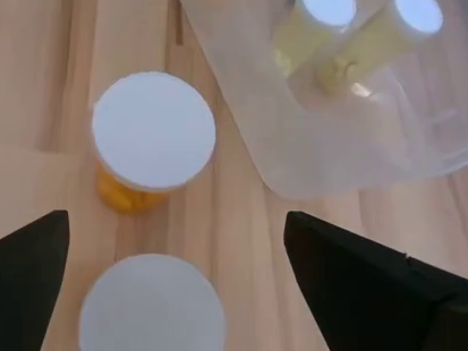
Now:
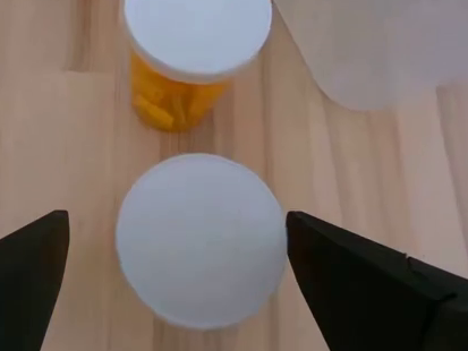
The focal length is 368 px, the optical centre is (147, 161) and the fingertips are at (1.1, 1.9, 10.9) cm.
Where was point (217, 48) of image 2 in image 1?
[169, 165]
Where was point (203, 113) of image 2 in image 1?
[158, 202]
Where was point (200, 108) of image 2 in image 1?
[155, 197]
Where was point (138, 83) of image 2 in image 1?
[101, 176]
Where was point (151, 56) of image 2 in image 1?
[113, 168]
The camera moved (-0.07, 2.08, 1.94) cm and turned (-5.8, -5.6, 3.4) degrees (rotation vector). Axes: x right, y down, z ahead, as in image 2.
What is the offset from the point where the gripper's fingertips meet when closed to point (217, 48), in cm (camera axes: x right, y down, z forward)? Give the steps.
Same point in image 1: (169, 165)
Lens distortion: small
With the camera's turn undone = (169, 165) rotated by (5.8, 5.6, -3.4) degrees = (205, 125)
Disparity in y = 125 − 48 = 77 px
Pixels from centre = 125 − 161 = -36 px
Depth = (focal length × move down − pixels from centre × move ahead) / disparity = (368 × 2.08 − (-36) × 1.94) / 77 = (765.44 − (-69.84)) / 77 = 835.28 / 77 = 10.8 cm
Right of the camera = (x − centre x) × depth / focal length = (217 − 147) × 10.8 / 368 = 2.1 cm
Down from the camera = (y − centre y) × depth / focal length = (48 − 161) × 10.8 / 368 = -3.3 cm
Offset = (right, down, depth) − fingertips = (2.1, -3.3, 10.8) − (1.1, 1.9, 10.9) = (1.0, -5.2, -0.1) cm
Would closing now pinch that exact spot? no
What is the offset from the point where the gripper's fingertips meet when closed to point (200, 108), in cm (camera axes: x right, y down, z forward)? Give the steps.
Same point in image 1: (155, 197)
Lens distortion: small
With the camera's turn undone = (155, 197) rotated by (5.8, 5.6, -3.4) degrees = (192, 158)
Disparity in y = 158 − 108 = 50 px
Pixels from centre = 158 − 161 = -3 px
Depth = (focal length × move down − pixels from centre × move ahead) / disparity = (368 × 2.08 − (-3) × 1.94) / 50 = (765.44 − (-5.82)) / 50 = 771.26 / 50 = 15.4 cm
Right of the camera = (x − centre x) × depth / focal length = (200 − 147) × 15.4 / 368 = 2.2 cm
Down from the camera = (y − centre y) × depth / focal length = (108 − 161) × 15.4 / 368 = -2.2 cm
Offset = (right, down, depth) − fingertips = (2.2, -2.2, 15.4) − (1.1, 1.9, 10.9) = (1.1, -4.1, 4.5) cm
Would closing now pinch that exact spot? no
